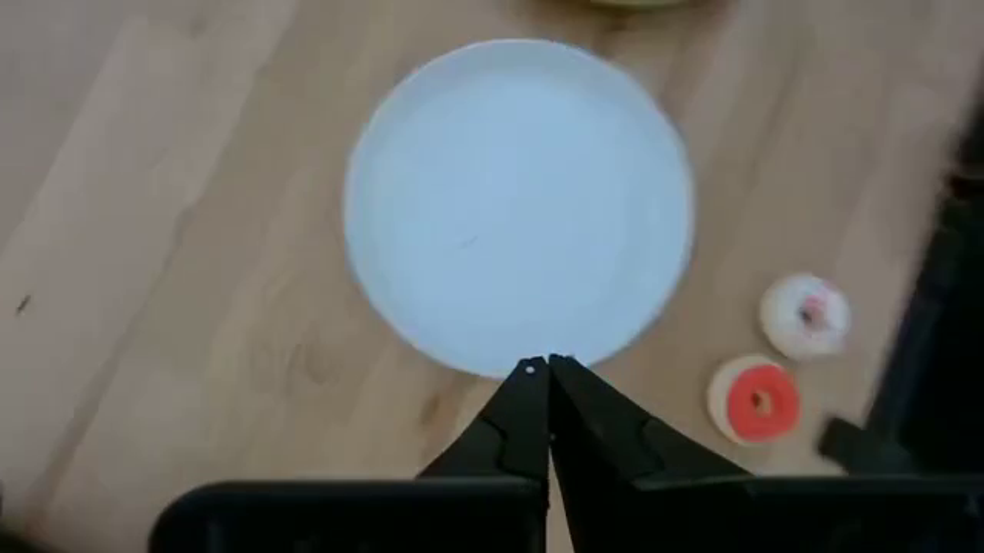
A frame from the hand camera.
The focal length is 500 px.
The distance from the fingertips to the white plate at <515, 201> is 19.9 cm.
